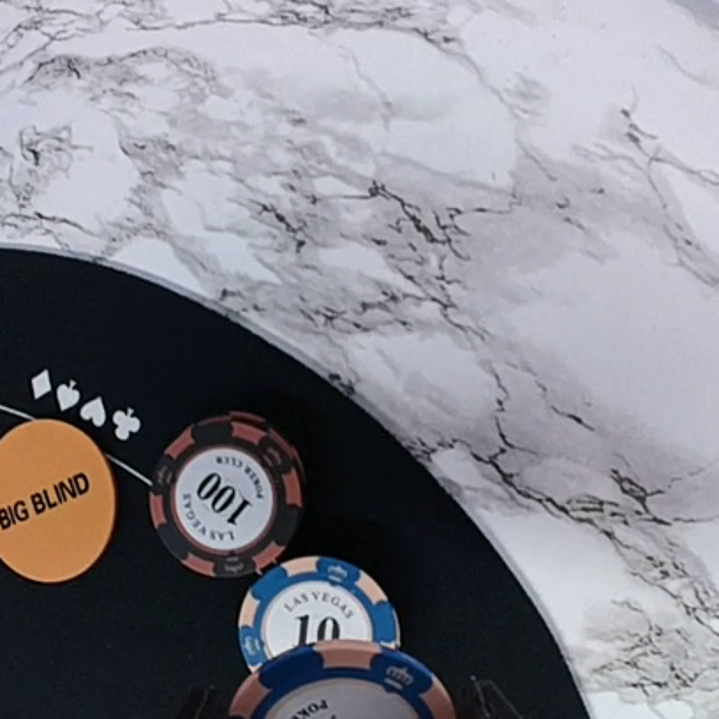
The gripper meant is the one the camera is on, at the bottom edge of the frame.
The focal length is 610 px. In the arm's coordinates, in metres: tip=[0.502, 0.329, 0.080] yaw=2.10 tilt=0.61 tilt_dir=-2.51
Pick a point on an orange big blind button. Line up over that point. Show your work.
Orange big blind button: pixel (46, 490)
Going straight down, the gripper lands at: (342, 715)
Offset right in the picture ≈ -0.091 m
Offset up in the picture ≈ 0.038 m
Picture right, in the arm's axes = (cos(yaw), sin(yaw)) = (cos(2.10), sin(2.10)) = (-0.505, 0.863)
Picture up, in the arm's axes = (-sin(yaw), cos(yaw)) = (-0.863, -0.505)
Move = offset right × picture right + offset up × picture up = -0.091 × (-0.505, 0.863) + 0.038 × (-0.863, -0.505) = (0.013, -0.098) m
Goal = tip + move = (0.502, 0.329) + (0.013, -0.098) = (0.515, 0.231) m
Length of the move = √(0.013² + (-0.098)²) = 0.099 m
Already lined up (within 0.02 m)? 0.099 ≥ 0.02, so no
